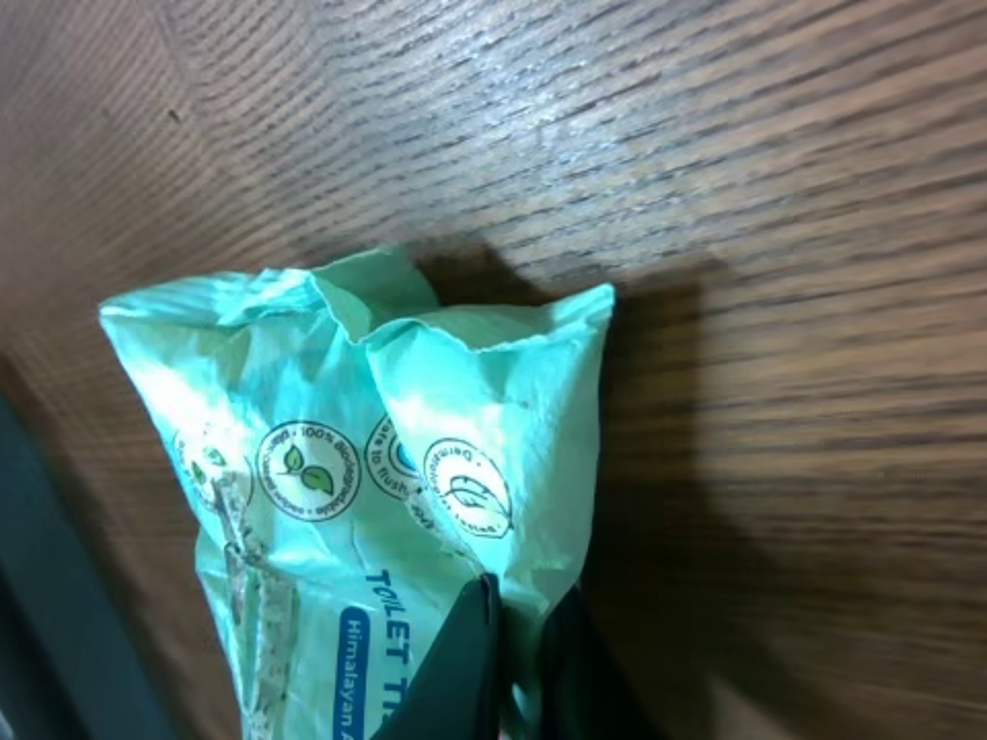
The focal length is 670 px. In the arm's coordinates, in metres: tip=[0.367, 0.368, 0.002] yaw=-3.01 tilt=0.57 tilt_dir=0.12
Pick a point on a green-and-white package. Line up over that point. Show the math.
Green-and-white package: pixel (377, 418)
Spot straight below the gripper: (576, 552)
Gap right in the image: about -0.024 m
Gap up in the image: about 0.025 m
Image right, in the arm's axes = (cos(yaw), sin(yaw)) = (cos(-3.01), sin(-3.01)) = (-0.991, -0.131)
Image up, in the arm's axes = (-sin(yaw), cos(yaw)) = (0.131, -0.991)
Move = gap right * image right + gap up * image up = -0.024 * (-0.991, -0.131) + 0.025 * (0.131, -0.991) = (0.027, -0.022) m
New position = tip + move = (0.367, 0.368) + (0.027, -0.022) = (0.394, 0.346) m
Distance to move = sqrt(0.027^2 + (-0.022)^2) = 0.035 m
Lined up before moving (within 0.02 m)? 0.035 >= 0.02, so no
